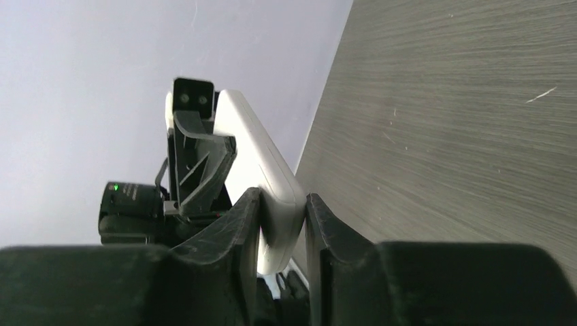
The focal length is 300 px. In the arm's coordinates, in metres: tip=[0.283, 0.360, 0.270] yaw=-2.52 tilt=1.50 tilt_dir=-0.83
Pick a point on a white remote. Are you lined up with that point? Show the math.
White remote: pixel (258, 156)
Where the gripper would land if it went straight down: (533, 259)
Gap right in the image ≈ 0.002 m
Gap up in the image ≈ 0.018 m
Image right, in the arm's axes = (cos(yaw), sin(yaw)) = (cos(-2.52), sin(-2.52)) = (-0.813, -0.582)
Image up, in the arm's axes = (-sin(yaw), cos(yaw)) = (0.582, -0.813)
Move = gap right * image right + gap up * image up = 0.002 * (-0.813, -0.582) + 0.018 * (0.582, -0.813) = (0.009, -0.016) m
Goal = tip + move = (0.283, 0.360) + (0.009, -0.016) = (0.292, 0.344) m
Distance to move = sqrt(0.009^2 + (-0.016)^2) = 0.018 m
Lined up (within 0.02 m)? 0.018 < 0.02, so yes
